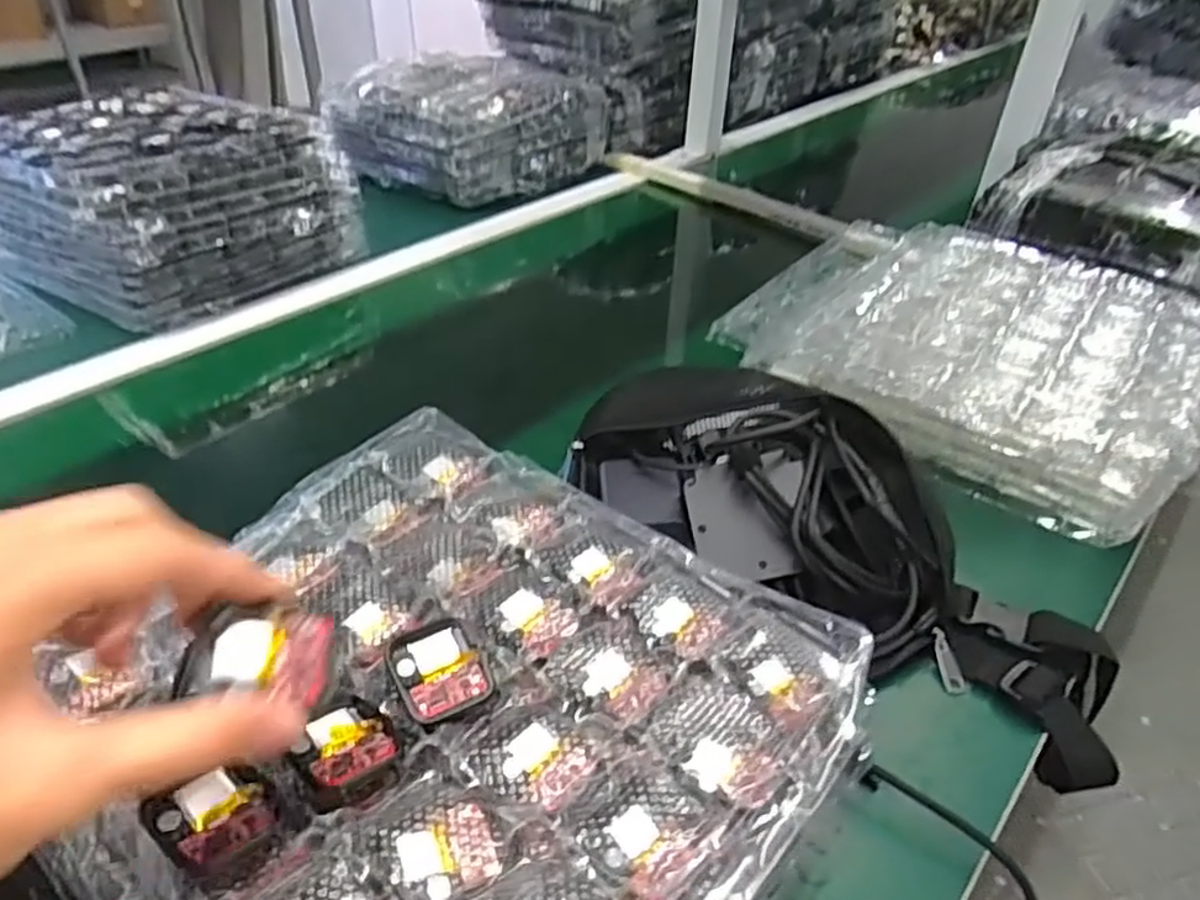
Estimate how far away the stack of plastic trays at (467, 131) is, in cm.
109.8
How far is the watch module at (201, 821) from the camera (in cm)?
28.6
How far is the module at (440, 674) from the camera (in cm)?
34.4
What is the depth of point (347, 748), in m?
0.313
